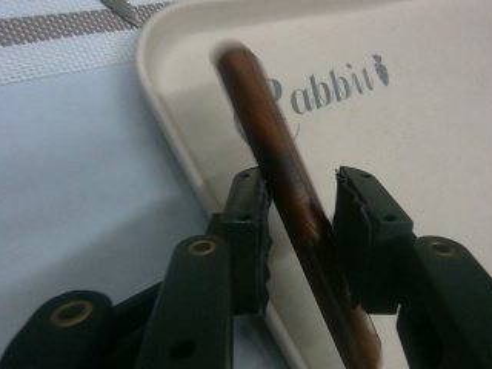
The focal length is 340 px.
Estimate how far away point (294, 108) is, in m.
0.148
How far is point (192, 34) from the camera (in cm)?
13.9
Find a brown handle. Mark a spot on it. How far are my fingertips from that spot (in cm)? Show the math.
Where the fingertips would meet: at (299, 207), depth ≈ 11.4 cm
Brown handle: at (283, 185), depth ≈ 9.2 cm
Forward = object depth - fingertip depth = 9.2 - 11.4 = -2.2 cm
Right of the fingertips ≈ -0.6 cm
Down from the fingertips ≈ -0.7 cm
Distance = sqrt(forward^2 + right^2 + down^2) = sqrt((-2.2)^2 + (-0.6)^2 + (-0.7)^2) = 2.4 cm
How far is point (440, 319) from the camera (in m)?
0.055
